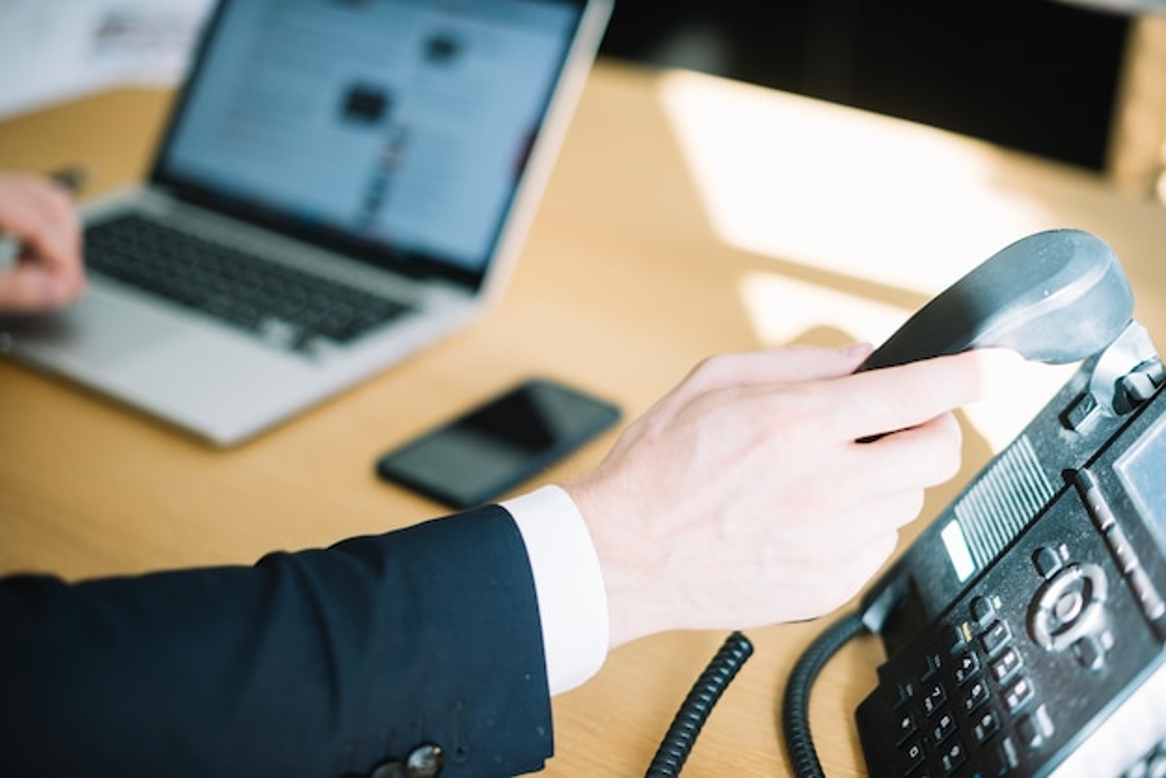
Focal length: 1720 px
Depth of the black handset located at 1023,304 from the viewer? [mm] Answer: 672 mm.
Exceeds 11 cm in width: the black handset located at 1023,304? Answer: No.
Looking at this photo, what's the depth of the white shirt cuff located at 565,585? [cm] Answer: 70.2 cm.
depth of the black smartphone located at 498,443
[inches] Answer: 35.2 in.
